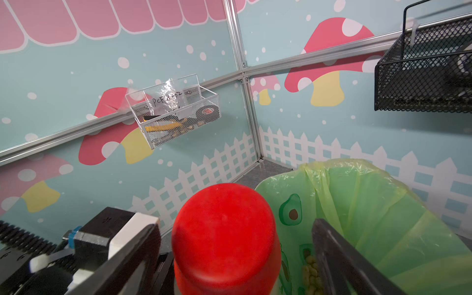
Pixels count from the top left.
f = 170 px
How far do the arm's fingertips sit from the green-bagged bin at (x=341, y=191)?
Distance is 28.8 cm.
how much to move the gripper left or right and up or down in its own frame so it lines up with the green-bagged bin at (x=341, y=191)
The sideways and vertical offset from the gripper's axis to the green-bagged bin at (x=341, y=191) is 19.8 cm right and 12.0 cm down.
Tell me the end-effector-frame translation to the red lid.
0.5 cm left, 0.1 cm down and 0.1 cm back, gripper frame.
